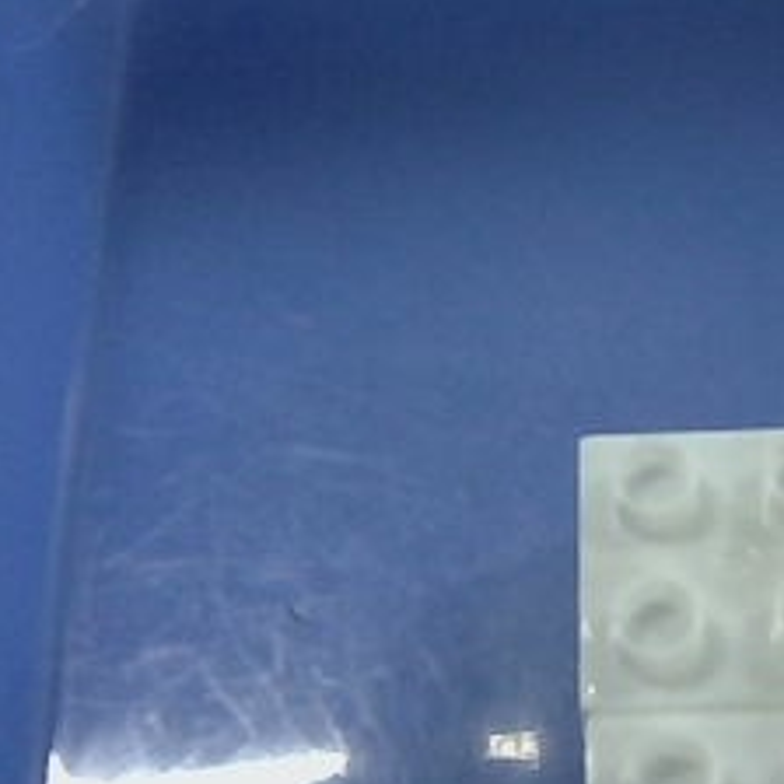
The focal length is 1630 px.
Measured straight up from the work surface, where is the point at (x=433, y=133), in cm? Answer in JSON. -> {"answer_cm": 0.0}
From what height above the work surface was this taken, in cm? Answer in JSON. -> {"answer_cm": 17.2}
